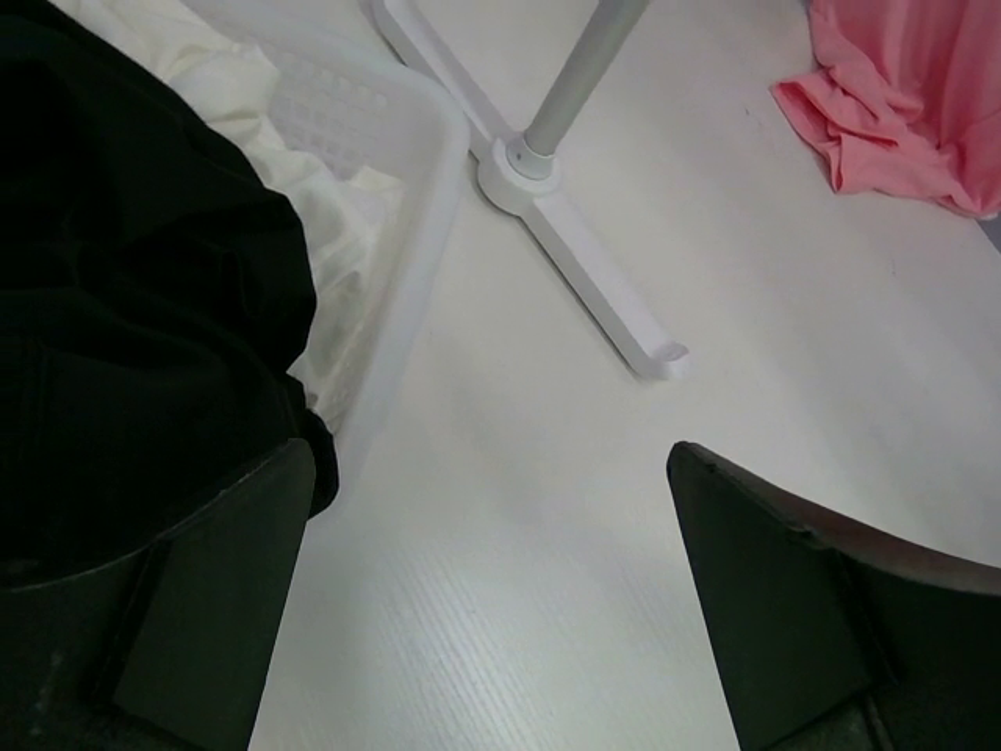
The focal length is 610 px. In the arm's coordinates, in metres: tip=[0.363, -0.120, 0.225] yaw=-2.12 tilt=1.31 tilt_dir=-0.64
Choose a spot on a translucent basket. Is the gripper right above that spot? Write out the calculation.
Translucent basket: pixel (349, 105)
Where the gripper would land: (377, 568)
Error right in the picture ≈ -0.049 m
Error up in the picture ≈ 0.236 m
Picture right, in the arm's axes = (cos(yaw), sin(yaw)) = (cos(-2.12), sin(-2.12)) = (-0.522, -0.853)
Picture up, in the arm's axes = (-sin(yaw), cos(yaw)) = (0.853, -0.522)
Move = error right · picture right + error up · picture up = -0.049 · (-0.522, -0.853) + 0.236 · (0.853, -0.522) = (0.227, -0.081) m
Goal = tip + move = (0.363, -0.120) + (0.227, -0.081) = (0.590, -0.201) m
Distance to move = √(0.227² + (-0.081)²) = 0.241 m
Lined up (within 0.02 m)? 0.241 ≥ 0.02, so no
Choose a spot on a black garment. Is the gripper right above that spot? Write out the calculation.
Black garment: pixel (158, 301)
Where the gripper would land: (377, 568)
Error right in the picture ≈ -0.100 m
Error up in the picture ≈ 0.066 m
Picture right, in the arm's axes = (cos(yaw), sin(yaw)) = (cos(-2.12), sin(-2.12)) = (-0.522, -0.853)
Picture up, in the arm's axes = (-sin(yaw), cos(yaw)) = (0.853, -0.522)
Move = error right · picture right + error up · picture up = -0.100 · (-0.522, -0.853) + 0.066 · (0.853, -0.522) = (0.108, 0.051) m
Goal = tip + move = (0.363, -0.120) + (0.108, 0.051) = (0.471, -0.069) m
Distance to move = √(0.108² + 0.051²) = 0.119 m
Lined up (within 0.02 m)? 0.119 ≥ 0.02, so no
